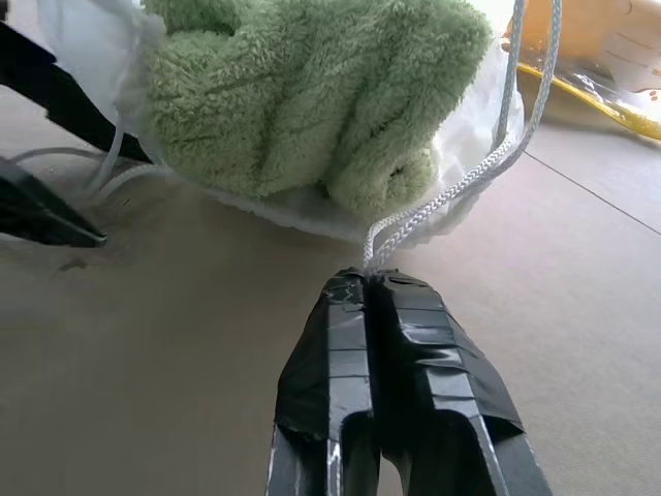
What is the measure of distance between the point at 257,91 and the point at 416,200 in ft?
0.197

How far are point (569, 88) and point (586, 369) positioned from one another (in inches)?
8.35

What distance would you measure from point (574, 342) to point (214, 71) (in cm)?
17.4

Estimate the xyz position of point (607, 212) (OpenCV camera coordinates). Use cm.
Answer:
(16.4, -2.1, 23.4)

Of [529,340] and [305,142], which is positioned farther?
[529,340]

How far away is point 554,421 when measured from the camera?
14.9 centimetres

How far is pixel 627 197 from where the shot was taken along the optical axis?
247mm

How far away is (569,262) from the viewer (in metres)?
0.201

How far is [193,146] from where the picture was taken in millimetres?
107

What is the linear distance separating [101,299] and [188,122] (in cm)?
7.9

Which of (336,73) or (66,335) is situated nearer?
(336,73)

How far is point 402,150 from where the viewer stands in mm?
106

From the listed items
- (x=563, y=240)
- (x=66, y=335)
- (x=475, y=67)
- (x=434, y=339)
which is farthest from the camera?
(x=563, y=240)

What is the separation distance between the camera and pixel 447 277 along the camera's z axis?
180 mm

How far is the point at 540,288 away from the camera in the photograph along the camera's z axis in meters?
0.187

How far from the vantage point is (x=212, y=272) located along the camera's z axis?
0.158 metres

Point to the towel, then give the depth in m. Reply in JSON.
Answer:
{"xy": [309, 98], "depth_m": 0.103}

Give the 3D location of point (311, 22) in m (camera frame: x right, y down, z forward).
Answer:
(-0.003, -0.055, 0.098)
